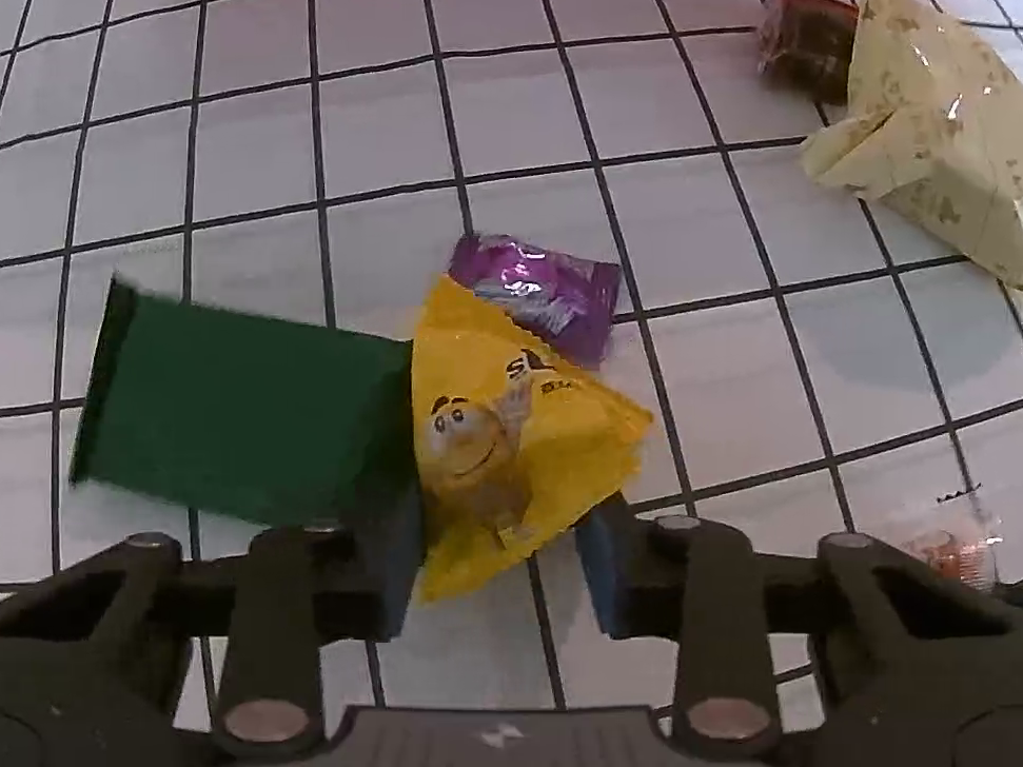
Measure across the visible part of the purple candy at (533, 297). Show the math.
True span ≈ 4.2 cm
Edge pixels: (447, 275), (614, 319)
Apparent span = √((614 - 447)² + (319 - 275)²) = 173 px
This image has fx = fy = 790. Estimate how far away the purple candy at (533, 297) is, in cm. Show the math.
Distance from the camera = focal length · true span / apparent span = 790 · 4.2 / 173 = 19.2 cm
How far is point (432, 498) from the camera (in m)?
0.140
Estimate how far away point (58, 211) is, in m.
0.207
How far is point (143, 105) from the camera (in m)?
0.225
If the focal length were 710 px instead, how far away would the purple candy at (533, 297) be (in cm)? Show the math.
Distance from the camera = focal length · true span / apparent span = 710 · 4.2 / 173 = 17.2 cm
